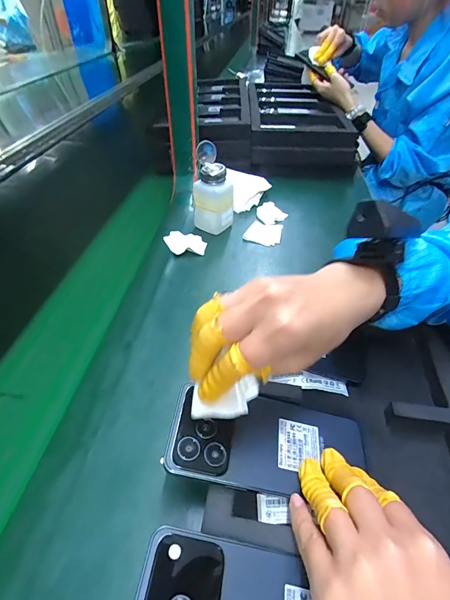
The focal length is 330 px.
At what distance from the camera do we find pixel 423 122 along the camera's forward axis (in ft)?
2.308

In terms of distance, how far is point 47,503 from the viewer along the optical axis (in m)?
0.266

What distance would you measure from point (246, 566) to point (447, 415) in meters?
0.208

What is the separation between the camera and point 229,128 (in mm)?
664

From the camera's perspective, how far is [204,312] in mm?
231

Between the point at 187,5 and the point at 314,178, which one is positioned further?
the point at 314,178

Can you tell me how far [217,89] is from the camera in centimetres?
91.5

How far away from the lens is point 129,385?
34.8 cm

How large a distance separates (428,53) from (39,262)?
93.2 centimetres

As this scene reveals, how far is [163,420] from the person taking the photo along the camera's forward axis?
316mm

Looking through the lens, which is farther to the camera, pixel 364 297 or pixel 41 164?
pixel 41 164

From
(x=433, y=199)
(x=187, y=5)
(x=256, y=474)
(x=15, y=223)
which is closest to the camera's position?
(x=256, y=474)

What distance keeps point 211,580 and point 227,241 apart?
43.2cm

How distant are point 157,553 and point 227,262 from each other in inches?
14.67

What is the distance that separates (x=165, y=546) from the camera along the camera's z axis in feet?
0.676

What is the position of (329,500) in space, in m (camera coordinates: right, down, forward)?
(0.067, 0.129, 0.210)

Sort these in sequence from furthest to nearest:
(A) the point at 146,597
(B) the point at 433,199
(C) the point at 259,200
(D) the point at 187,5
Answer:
1. (B) the point at 433,199
2. (C) the point at 259,200
3. (D) the point at 187,5
4. (A) the point at 146,597

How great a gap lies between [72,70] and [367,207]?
2.647 meters

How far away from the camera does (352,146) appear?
66.5 cm

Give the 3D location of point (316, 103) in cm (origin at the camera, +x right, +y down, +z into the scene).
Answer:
(22.6, -48.7, 81.1)

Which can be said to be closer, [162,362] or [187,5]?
[162,362]

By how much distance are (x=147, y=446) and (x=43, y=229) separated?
2.061 ft

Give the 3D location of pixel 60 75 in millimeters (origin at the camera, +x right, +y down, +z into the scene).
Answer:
(-973, -1322, 1928)
